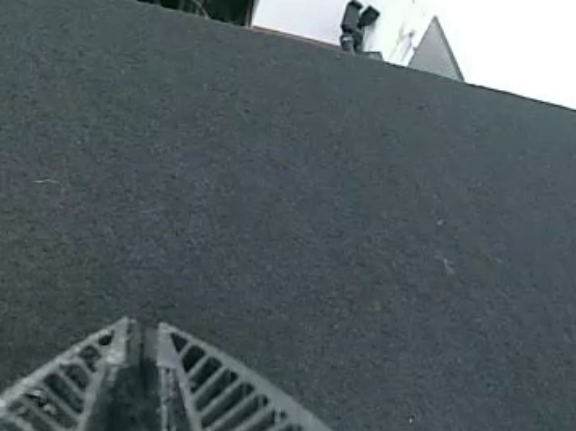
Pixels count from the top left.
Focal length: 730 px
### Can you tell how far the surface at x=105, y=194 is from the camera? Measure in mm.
326 mm

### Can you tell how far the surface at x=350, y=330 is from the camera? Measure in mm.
321 mm

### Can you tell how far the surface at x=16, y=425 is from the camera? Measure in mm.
103 mm

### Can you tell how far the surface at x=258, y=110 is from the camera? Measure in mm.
408 mm

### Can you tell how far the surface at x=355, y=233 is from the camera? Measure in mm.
366 mm

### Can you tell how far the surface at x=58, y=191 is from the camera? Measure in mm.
317 mm

